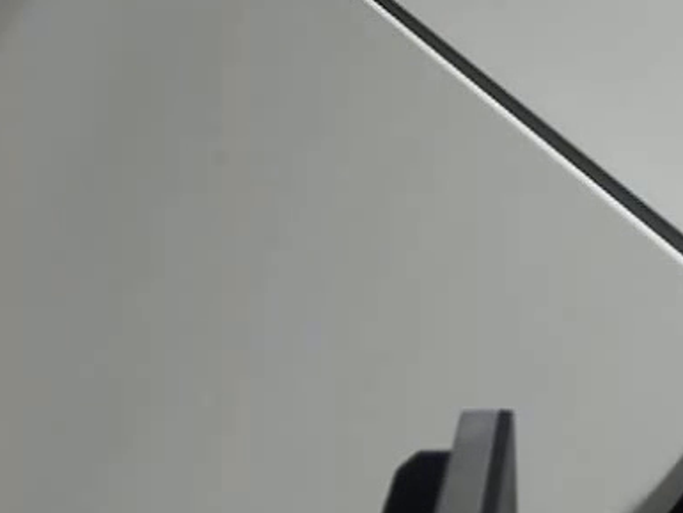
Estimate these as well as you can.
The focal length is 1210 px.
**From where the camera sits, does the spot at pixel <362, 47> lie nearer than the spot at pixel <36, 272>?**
Yes

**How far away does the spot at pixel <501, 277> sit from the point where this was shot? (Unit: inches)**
That's 20.3 in.

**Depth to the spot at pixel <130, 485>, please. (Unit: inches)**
Its depth is about 25.3 in.

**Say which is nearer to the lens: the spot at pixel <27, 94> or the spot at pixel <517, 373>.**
The spot at pixel <517, 373> is closer.

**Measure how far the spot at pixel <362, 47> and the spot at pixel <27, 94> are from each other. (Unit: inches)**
Estimated: 12.3 in.

